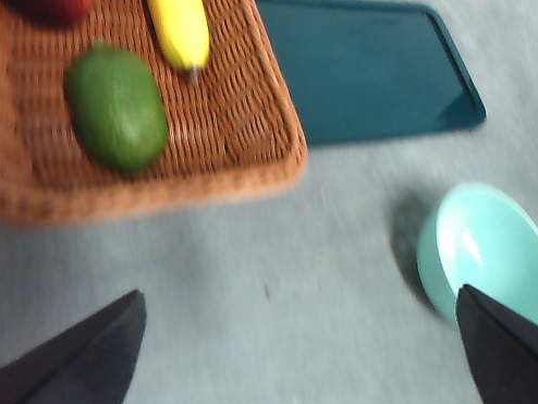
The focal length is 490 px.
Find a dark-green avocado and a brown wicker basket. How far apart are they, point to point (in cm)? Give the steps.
Dark-green avocado: at (115, 108), depth: about 28.6 cm
Brown wicker basket: at (241, 127), depth: about 36.2 cm
Offset in the image plane: about 6.2 cm
Depth offset = 36.2 - 28.6 = 7.6 cm
Straight-line distance = sqrt(offset in the image plane^2 + depth offset^2) = sqrt(6.2^2 + 7.6^2) = 9.8 cm
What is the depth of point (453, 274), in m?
0.432
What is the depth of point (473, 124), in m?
0.531
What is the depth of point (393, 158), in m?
0.459
